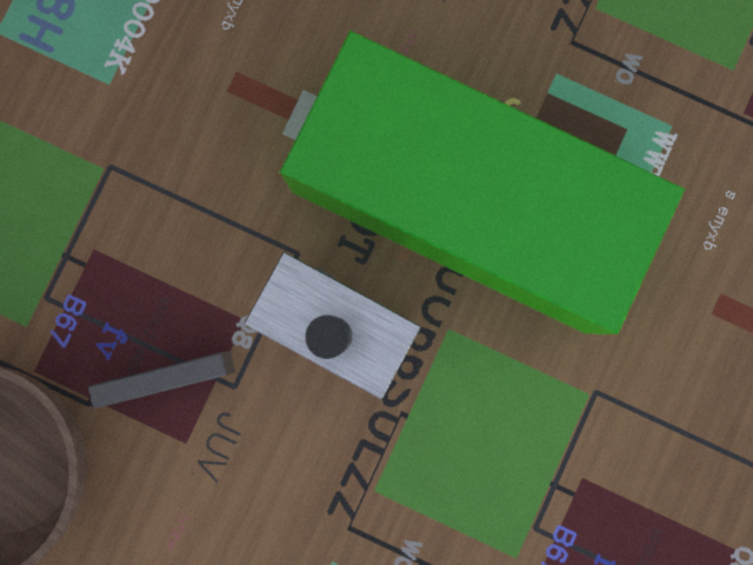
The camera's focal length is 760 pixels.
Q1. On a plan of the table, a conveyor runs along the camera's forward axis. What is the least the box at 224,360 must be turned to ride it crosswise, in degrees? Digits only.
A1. 14

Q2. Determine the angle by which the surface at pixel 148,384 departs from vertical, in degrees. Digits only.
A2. 90

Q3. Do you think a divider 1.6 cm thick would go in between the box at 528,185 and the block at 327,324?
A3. yep

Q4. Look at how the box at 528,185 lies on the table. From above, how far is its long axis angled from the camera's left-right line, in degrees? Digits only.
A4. 26

